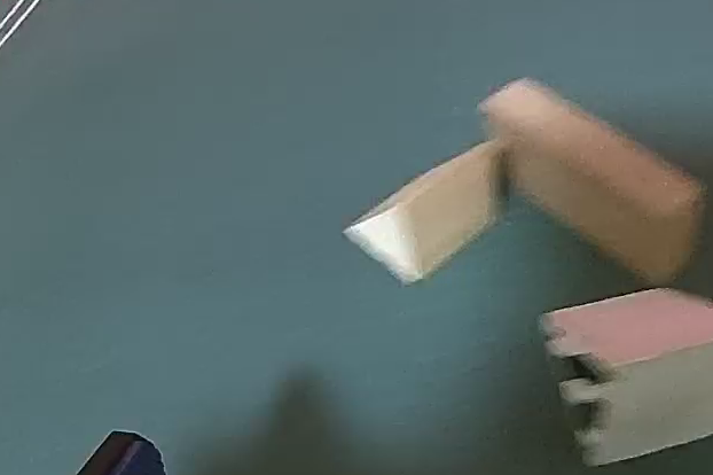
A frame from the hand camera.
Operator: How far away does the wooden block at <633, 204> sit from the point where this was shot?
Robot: 15 centimetres
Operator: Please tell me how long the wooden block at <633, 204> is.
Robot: 6 centimetres
